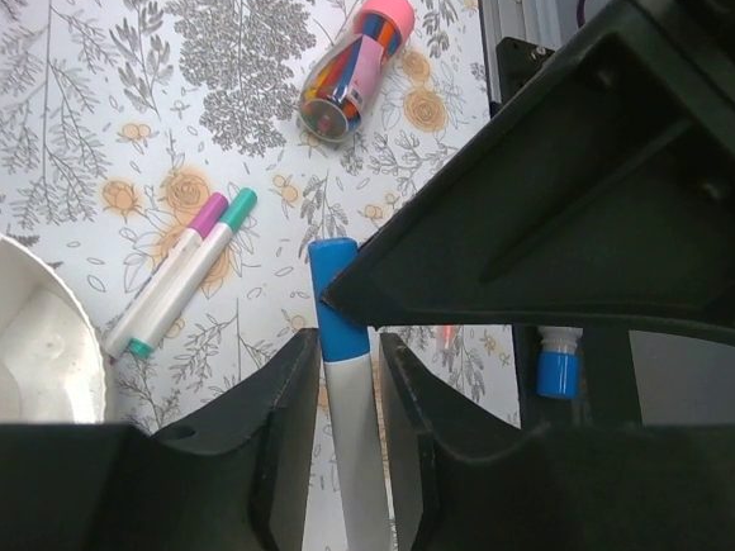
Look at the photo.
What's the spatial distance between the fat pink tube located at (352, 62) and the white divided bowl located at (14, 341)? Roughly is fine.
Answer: Around 26 cm.
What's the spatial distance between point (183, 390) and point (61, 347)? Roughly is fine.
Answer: Around 7 cm.
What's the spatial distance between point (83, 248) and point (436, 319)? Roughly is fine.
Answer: Around 25 cm.
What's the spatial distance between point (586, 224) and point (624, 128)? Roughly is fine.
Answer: Around 2 cm.
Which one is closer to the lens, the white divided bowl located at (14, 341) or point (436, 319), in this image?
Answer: Point (436, 319).
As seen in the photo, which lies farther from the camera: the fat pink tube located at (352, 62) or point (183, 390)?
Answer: The fat pink tube located at (352, 62).
